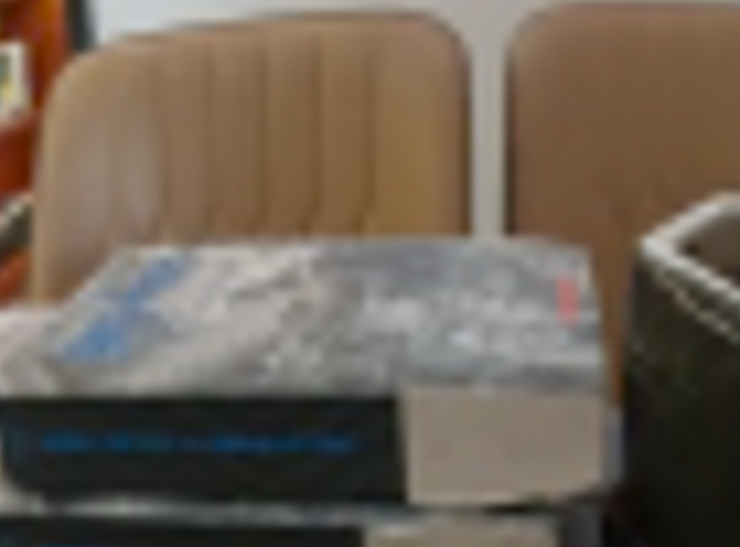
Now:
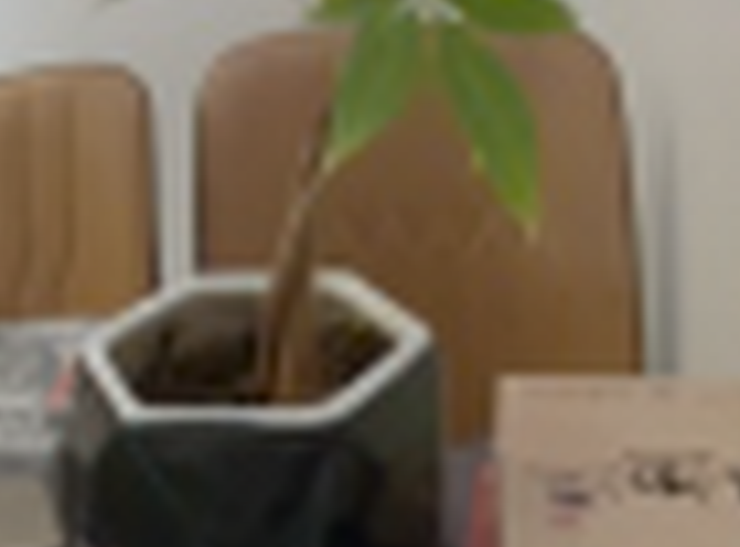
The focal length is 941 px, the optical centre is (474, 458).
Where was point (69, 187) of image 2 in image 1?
[371, 137]
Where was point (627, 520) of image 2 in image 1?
out of view
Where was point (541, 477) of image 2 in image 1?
out of view
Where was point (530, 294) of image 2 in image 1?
out of view
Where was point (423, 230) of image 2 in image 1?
hidden
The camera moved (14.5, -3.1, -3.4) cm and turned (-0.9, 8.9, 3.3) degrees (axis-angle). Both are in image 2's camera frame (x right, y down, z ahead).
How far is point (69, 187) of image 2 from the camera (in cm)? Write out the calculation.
In image 1: (371, 137)
Lens distortion: too large to triangulate
Depth: about 76.0 cm
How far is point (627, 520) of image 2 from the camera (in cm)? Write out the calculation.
In image 1: out of view, so can't triangulate
Depth: about 34.4 cm
